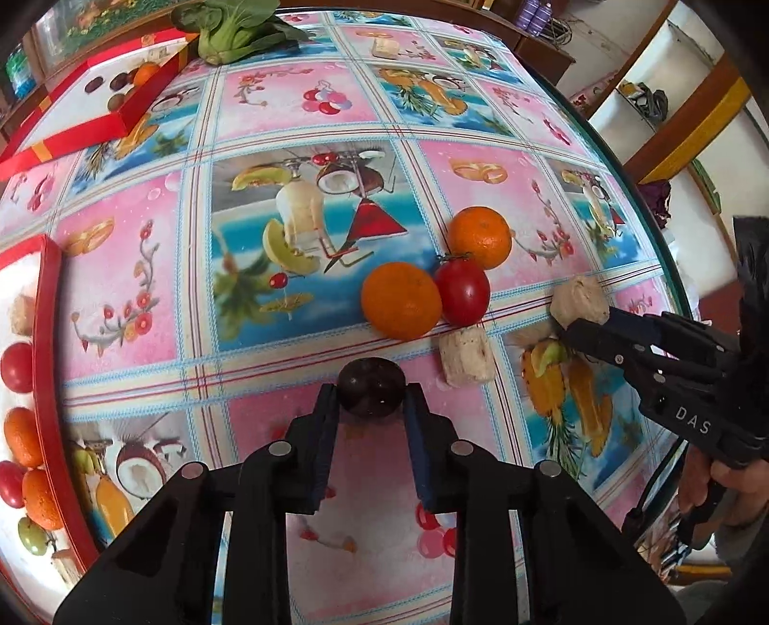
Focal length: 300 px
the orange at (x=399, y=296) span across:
35 mm
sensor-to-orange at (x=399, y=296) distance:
119 mm
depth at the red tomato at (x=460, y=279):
130 mm
